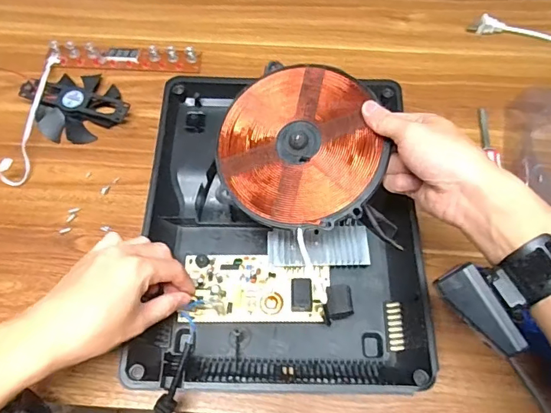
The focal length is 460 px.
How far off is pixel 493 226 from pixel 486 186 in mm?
30

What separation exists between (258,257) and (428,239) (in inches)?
7.46

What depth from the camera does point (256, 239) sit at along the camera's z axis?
0.495 meters

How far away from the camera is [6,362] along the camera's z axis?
323mm

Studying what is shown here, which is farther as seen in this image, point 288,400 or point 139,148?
point 139,148

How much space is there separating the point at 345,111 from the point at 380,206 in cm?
13.6

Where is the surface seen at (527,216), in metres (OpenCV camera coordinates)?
(0.173, 0.007, 0.319)

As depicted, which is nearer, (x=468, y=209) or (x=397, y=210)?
(x=468, y=209)

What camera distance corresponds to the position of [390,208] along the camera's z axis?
0.511m

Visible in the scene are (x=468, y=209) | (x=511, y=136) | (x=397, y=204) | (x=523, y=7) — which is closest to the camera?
(x=468, y=209)

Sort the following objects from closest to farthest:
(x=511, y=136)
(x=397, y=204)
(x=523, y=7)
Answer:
(x=397, y=204)
(x=511, y=136)
(x=523, y=7)

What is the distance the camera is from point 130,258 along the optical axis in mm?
377

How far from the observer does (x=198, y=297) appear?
44.0 centimetres

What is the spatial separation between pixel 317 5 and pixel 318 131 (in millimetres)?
350

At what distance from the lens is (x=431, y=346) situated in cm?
40.9

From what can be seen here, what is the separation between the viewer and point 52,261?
50.4 cm

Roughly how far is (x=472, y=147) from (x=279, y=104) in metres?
0.182

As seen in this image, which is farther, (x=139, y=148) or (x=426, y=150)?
(x=139, y=148)

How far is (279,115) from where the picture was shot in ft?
1.439

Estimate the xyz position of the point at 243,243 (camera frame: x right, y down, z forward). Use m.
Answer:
(-0.034, 0.040, 0.493)

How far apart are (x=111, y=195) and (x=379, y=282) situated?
0.316m

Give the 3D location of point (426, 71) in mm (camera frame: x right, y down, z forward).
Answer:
(205, -182, 628)

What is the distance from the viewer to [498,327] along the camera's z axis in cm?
32.6
